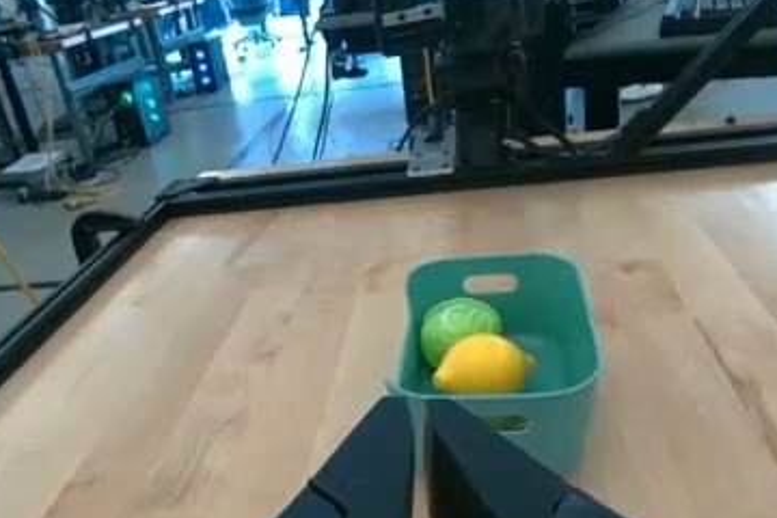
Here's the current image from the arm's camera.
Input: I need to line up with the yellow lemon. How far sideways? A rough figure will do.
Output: 6 cm right to line up with the yellow lemon.
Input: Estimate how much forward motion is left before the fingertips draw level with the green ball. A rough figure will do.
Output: Still 29 cm.
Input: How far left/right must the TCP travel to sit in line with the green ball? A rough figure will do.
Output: My estimate is 5 cm right.
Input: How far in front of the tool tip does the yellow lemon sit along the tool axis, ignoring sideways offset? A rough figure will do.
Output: Approx. 24 cm.
